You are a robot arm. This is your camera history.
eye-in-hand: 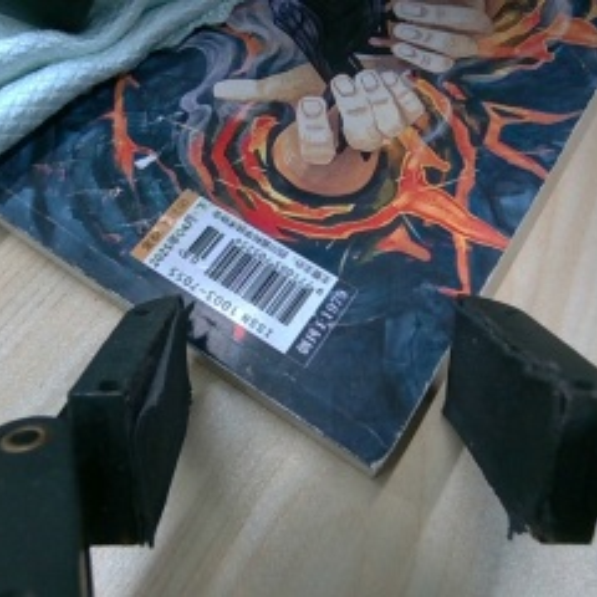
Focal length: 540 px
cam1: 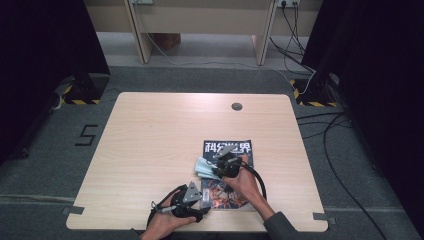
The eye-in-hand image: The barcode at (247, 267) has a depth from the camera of 4.4 inches.
